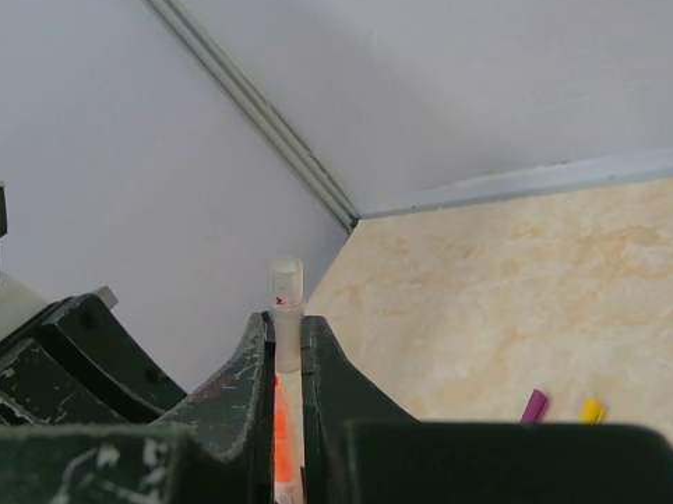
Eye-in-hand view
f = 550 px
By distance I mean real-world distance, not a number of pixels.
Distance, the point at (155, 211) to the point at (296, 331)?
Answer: ~687mm
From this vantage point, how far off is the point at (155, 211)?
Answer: ~773mm
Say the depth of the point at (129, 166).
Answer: ~752mm
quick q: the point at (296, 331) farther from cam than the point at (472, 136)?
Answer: No
